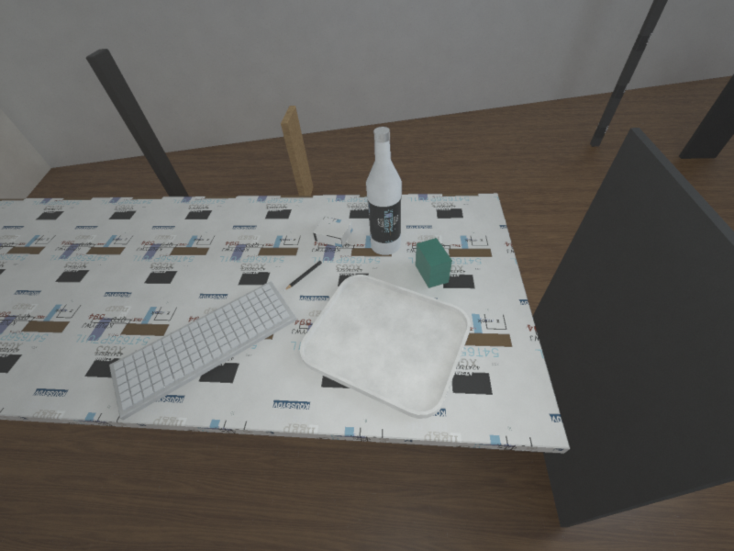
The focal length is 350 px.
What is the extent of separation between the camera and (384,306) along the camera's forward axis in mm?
757

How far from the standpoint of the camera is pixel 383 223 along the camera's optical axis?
78.6 centimetres

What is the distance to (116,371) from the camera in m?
0.68

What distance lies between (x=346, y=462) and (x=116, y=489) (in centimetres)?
89.8

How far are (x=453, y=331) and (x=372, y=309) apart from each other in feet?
0.58

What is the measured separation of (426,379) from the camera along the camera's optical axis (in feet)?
2.10

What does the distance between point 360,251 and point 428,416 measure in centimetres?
43.3

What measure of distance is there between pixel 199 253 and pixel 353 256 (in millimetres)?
410

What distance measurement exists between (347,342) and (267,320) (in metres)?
0.18

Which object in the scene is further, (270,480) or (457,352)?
(270,480)

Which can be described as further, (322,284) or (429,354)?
(322,284)

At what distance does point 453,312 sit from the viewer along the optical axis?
2.407 feet

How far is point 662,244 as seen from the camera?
73.0 centimetres

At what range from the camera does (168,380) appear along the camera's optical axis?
2.164ft

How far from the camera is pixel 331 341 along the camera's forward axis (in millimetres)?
708

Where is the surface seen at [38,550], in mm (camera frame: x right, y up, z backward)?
(-1170, -977, -1229)

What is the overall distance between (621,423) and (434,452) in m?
0.69

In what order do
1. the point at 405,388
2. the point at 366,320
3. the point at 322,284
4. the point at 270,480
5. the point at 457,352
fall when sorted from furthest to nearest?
the point at 270,480 > the point at 322,284 > the point at 366,320 > the point at 457,352 > the point at 405,388

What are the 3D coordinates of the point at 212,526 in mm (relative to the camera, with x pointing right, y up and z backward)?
(-555, -901, -1241)

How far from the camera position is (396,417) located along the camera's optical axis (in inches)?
23.76

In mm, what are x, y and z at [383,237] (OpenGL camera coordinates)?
(38, 90, -818)

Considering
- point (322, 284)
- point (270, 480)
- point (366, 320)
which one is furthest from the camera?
point (270, 480)

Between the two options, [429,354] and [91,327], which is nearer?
[429,354]
